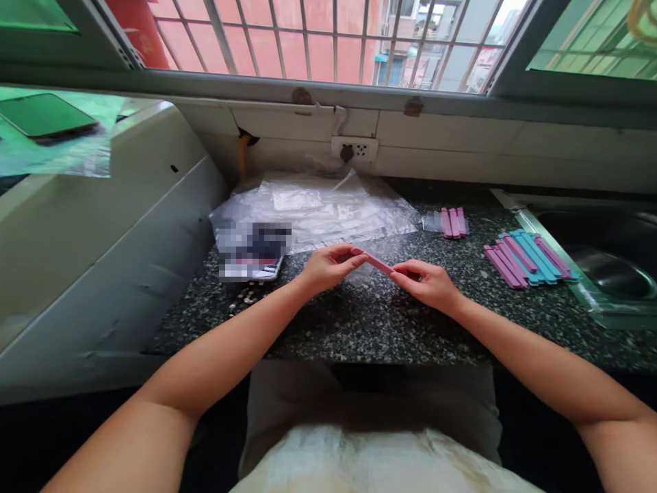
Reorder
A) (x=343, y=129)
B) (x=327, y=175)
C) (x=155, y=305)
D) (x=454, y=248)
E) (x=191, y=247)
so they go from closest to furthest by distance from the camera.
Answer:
(x=155, y=305) < (x=454, y=248) < (x=191, y=247) < (x=343, y=129) < (x=327, y=175)

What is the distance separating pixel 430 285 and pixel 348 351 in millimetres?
163

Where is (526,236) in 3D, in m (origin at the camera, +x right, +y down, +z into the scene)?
(0.417, -0.029, 0.406)

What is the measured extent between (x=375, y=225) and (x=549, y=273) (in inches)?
13.43

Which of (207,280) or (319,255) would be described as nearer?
(319,255)

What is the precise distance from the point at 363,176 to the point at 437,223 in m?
0.29

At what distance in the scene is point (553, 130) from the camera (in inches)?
16.99

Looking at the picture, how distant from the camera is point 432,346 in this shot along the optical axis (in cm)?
28.6

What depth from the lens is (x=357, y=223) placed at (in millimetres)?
463

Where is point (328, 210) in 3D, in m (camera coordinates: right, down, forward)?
(0.003, -0.106, 0.483)

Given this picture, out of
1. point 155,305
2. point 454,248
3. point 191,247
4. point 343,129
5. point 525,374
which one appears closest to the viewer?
point 525,374

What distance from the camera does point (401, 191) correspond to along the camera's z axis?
568 millimetres

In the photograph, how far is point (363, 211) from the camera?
1.607 feet

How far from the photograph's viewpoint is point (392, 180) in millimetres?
619

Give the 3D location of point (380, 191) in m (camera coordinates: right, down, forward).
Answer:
(0.139, -0.196, 0.560)

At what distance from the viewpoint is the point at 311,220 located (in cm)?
46.6

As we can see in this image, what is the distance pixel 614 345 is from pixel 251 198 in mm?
737

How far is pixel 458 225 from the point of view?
44.3 cm

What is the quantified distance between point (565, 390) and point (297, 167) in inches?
28.15

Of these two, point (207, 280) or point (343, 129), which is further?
point (343, 129)

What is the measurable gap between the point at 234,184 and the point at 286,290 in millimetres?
475

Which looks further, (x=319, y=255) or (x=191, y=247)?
(x=191, y=247)

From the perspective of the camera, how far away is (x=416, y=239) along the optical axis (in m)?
0.44
